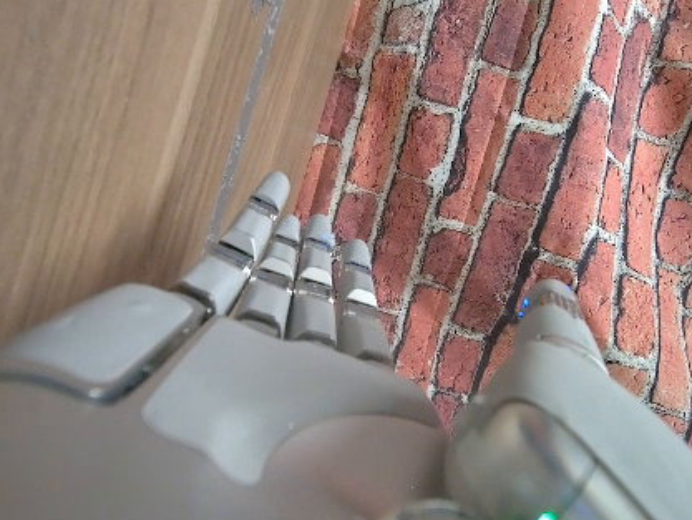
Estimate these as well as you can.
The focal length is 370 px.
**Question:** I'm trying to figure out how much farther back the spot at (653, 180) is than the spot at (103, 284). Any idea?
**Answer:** That's about 36.6 cm.

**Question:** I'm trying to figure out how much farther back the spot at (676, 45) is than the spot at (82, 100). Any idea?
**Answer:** That's about 38.4 cm.

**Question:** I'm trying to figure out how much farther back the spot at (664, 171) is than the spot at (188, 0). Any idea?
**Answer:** That's about 36.3 cm.

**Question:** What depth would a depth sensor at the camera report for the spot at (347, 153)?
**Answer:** The camera is 53.5 cm from the spot at (347, 153).

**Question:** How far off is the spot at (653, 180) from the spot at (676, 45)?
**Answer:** Looks like 17.0 cm.

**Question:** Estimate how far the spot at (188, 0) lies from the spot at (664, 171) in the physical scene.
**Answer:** approx 64.1 cm

